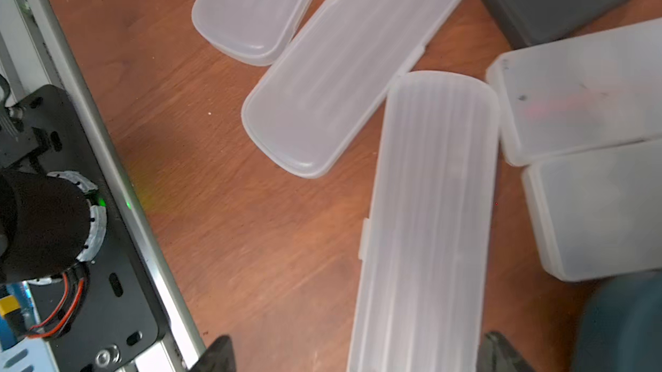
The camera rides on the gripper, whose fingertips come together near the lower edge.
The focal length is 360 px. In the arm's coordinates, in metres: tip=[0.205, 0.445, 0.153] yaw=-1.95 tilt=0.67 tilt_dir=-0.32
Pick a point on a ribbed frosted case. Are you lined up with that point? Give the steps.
Ribbed frosted case: at (427, 226)
Going straight down, the gripper lands at: (372, 283)
Error right in the picture ≈ 0.036 m
Error up in the picture ≈ 0.035 m
Picture right, in the arm's axes = (cos(yaw), sin(yaw)) = (cos(-1.95), sin(-1.95)) = (-0.370, -0.929)
Picture up, in the arm's axes = (-sin(yaw), cos(yaw)) = (0.929, -0.370)
Move = error right × picture right + error up × picture up = 0.036 × (-0.370, -0.929) + 0.035 × (0.929, -0.370) = (0.019, -0.046) m
New position = tip + move = (0.205, 0.445) + (0.019, -0.046) = (0.224, 0.399) m
Distance to move = √(0.019² + (-0.046)²) = 0.050 m
Lined up (within 0.02 m)? 0.050 ≥ 0.02, so no
